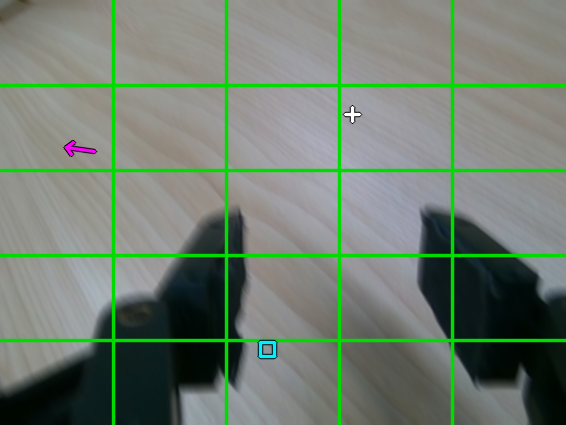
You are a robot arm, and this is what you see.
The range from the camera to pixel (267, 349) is 14 cm.
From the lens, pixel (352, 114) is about 18 cm away.
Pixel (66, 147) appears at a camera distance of 21 cm.
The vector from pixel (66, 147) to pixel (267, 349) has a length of 15 cm.
